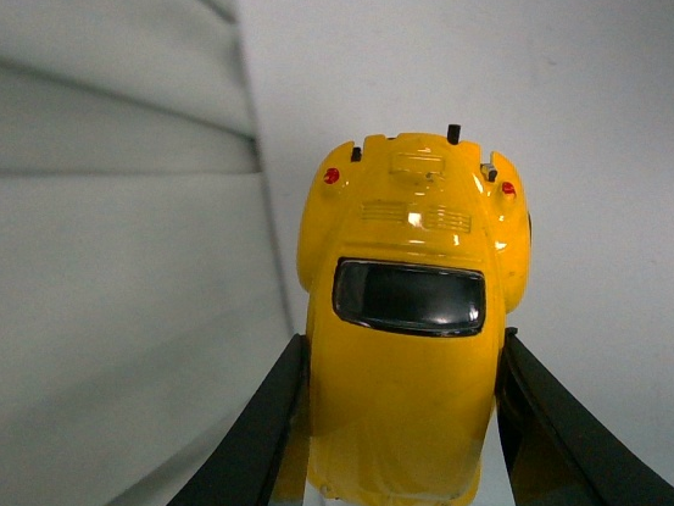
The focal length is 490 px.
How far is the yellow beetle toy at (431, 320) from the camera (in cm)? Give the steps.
Actual span: about 3.5 cm
Endpoints: (308, 320), (505, 320)
Apparent span = 505 - 308 = 197 px
Distance from the camera = focal length * actual span / apparent span = 490 * 3.5 / 197 = 8.7 cm
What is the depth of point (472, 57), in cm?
24.7
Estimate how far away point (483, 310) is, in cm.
8.3
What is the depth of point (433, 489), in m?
0.09
